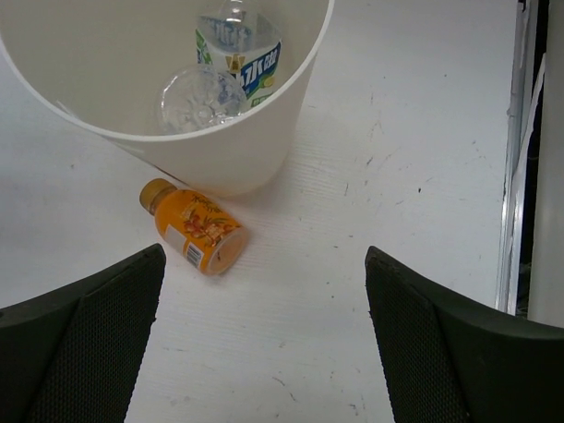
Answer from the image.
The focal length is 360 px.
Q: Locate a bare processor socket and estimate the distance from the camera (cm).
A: Bare processor socket not visible.
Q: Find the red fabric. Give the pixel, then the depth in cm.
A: No red fabric visible.
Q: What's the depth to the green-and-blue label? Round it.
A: About 31 centimeters.
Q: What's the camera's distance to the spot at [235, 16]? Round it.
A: About 29 centimeters.
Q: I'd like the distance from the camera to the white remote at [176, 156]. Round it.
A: Not in view.
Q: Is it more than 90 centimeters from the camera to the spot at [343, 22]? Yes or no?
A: No.
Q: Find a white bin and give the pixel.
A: [214, 163]
